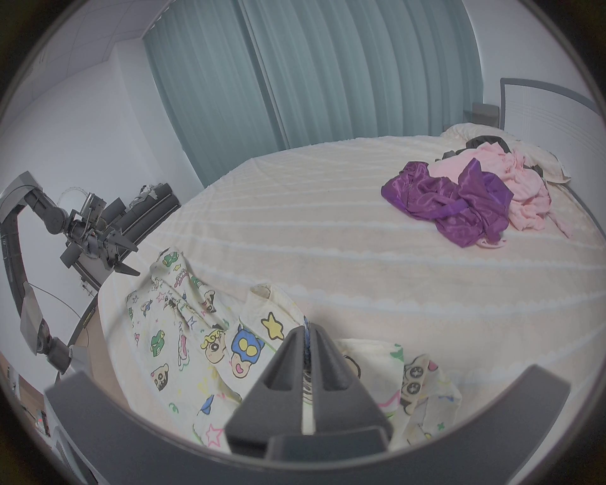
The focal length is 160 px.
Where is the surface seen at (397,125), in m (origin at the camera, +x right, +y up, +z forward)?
(0.734, 0.899, 0.979)

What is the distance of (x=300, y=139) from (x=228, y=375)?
1611 mm

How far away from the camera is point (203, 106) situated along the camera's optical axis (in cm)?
129.0

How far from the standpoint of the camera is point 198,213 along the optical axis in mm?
598

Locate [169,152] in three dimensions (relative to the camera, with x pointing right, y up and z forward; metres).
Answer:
(-1.775, 1.202, 1.635)

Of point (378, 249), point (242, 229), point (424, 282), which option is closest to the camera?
point (424, 282)

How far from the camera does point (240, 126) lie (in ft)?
4.544

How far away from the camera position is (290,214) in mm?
386

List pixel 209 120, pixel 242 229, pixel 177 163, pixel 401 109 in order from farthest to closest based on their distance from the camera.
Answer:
pixel 177 163
pixel 209 120
pixel 401 109
pixel 242 229

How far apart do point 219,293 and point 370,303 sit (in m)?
0.220

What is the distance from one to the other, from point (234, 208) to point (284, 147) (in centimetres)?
121.6

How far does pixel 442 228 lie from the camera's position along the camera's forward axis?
22.0 centimetres

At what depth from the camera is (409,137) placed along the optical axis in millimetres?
771

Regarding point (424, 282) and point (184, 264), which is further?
point (184, 264)

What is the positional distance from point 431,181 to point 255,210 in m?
0.442

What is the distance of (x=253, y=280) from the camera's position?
0.259m

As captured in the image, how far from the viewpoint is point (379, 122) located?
101.3 cm

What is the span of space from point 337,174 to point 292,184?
15.5cm

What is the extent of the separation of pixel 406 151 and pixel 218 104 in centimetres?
180.1

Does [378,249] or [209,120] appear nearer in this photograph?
[378,249]

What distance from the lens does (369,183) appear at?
406 mm

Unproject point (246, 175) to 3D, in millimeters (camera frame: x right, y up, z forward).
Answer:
(-314, 377, 849)

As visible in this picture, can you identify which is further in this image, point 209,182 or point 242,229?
point 209,182
